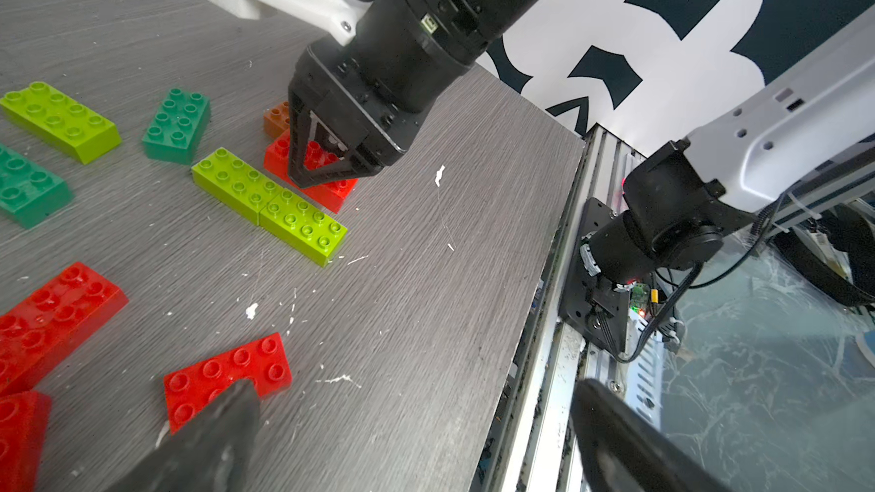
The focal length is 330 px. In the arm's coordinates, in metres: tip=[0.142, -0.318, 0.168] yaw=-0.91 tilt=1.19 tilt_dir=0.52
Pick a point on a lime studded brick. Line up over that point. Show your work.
Lime studded brick: pixel (39, 109)
Where the gripper would land: (326, 458)
Offset right in the image: about -0.243 m
Offset up in the image: about 0.186 m
Image right, in the arm's axes = (cos(yaw), sin(yaw)) = (cos(-0.91), sin(-0.91)) = (0.614, -0.790)
Image up, in the arm's axes = (-sin(yaw), cos(yaw)) = (0.790, 0.614)
Move = offset right * image right + offset up * image up = -0.243 * (0.614, -0.790) + 0.186 * (0.790, 0.614) = (-0.002, 0.306) m
New position = tip + move = (0.142, -0.318) + (-0.002, 0.306) = (0.140, -0.012) m
Distance to move = sqrt((-0.002)^2 + 0.306^2) = 0.306 m
Lined up before moving (within 0.02 m)? 0.306 >= 0.02, so no
